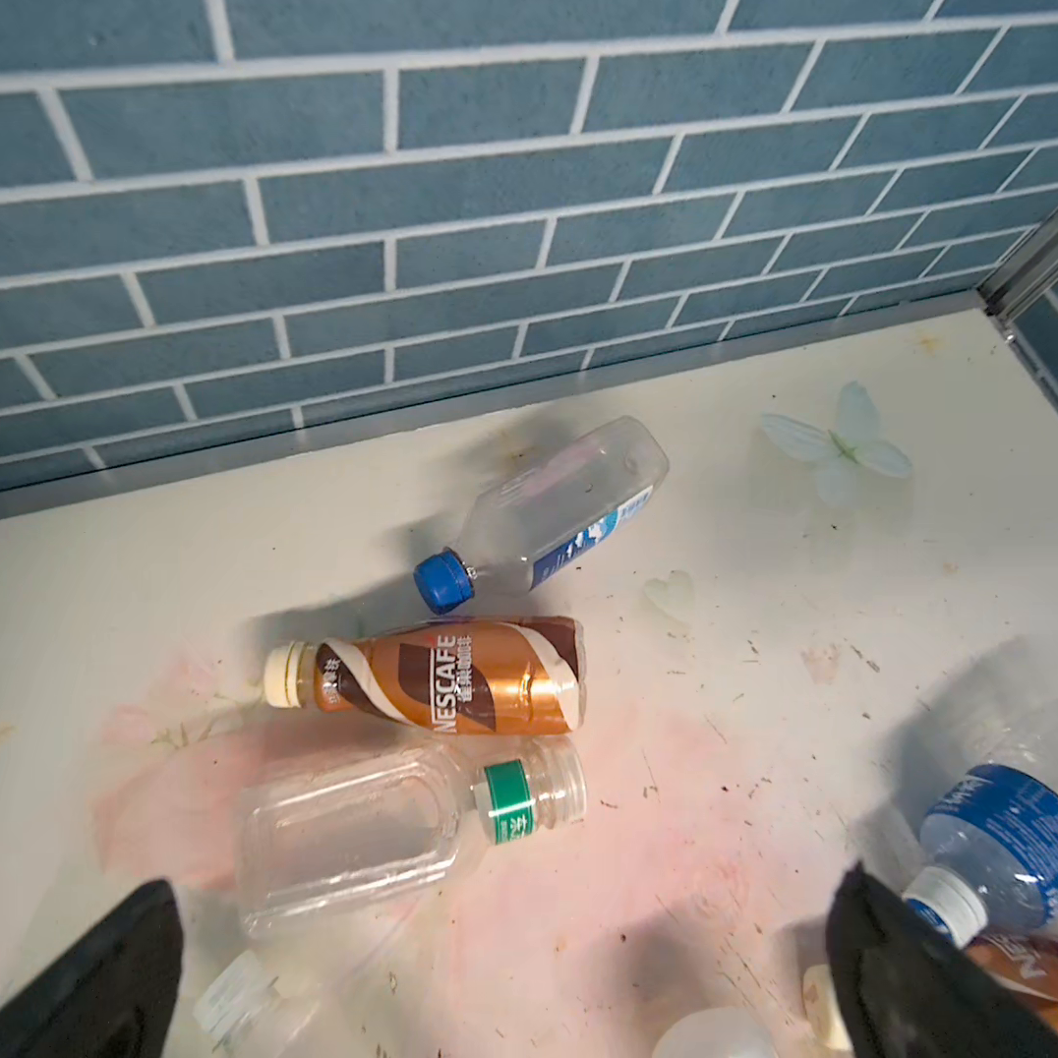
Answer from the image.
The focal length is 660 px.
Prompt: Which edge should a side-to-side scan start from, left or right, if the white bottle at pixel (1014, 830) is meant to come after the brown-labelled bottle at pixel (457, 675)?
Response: Left

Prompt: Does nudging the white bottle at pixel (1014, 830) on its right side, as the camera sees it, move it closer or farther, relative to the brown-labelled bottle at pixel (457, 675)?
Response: Closer

